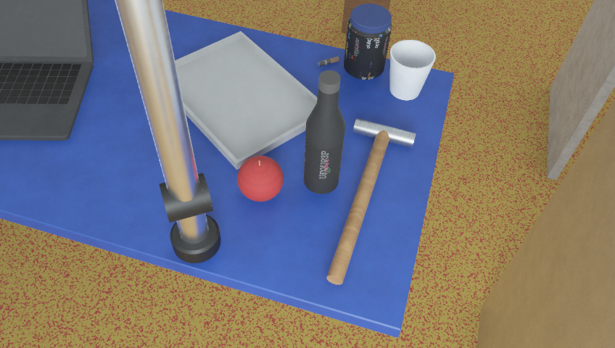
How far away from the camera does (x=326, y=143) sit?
2.701 ft

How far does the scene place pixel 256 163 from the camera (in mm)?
870

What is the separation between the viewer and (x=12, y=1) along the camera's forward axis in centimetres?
105.2

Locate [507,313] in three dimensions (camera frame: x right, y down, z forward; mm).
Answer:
(530, 370, 1457)

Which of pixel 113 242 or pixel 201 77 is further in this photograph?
pixel 201 77

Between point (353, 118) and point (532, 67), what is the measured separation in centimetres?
185.3

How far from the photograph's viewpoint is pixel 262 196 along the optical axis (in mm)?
872

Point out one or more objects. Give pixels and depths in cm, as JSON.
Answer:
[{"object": "tray", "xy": [242, 98], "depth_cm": 105.5}, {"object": "jar", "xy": [367, 41], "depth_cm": 102.3}, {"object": "bottle", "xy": [324, 137], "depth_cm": 81.3}, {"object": "hammer", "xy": [364, 191], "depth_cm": 89.7}]

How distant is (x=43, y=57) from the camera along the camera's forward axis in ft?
3.564

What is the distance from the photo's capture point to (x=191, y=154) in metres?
0.685

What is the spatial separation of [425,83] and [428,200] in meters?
1.027

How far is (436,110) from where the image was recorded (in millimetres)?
1055

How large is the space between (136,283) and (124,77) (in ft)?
3.073

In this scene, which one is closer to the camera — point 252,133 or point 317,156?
point 317,156

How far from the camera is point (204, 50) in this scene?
44.17 inches

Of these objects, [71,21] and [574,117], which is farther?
[574,117]

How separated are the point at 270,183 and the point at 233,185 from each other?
0.092 meters

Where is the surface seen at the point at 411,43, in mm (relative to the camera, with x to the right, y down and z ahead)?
(198, -248, 1048)
